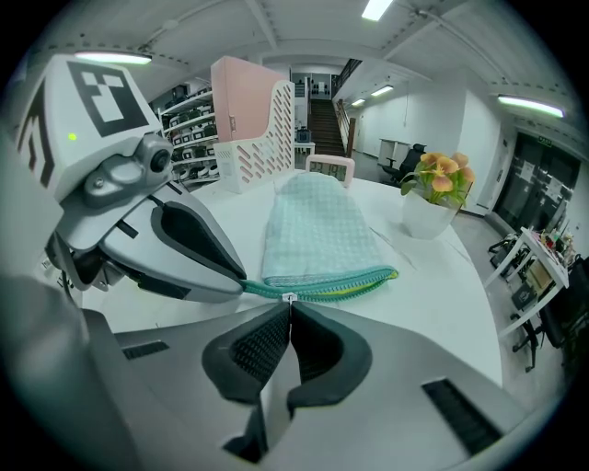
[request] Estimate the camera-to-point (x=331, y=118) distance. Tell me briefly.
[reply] I'd estimate 3.66 metres.
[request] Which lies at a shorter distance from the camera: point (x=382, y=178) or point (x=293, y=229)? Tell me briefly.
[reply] Point (x=293, y=229) is the nearer one.
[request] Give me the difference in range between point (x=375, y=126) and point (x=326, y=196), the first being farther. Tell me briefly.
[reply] About 3.05 metres.
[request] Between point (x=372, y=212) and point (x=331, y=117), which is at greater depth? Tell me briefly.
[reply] Point (x=331, y=117) sits farther back.
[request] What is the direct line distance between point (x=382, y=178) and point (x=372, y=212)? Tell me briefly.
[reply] Around 3.39 metres, point to point.
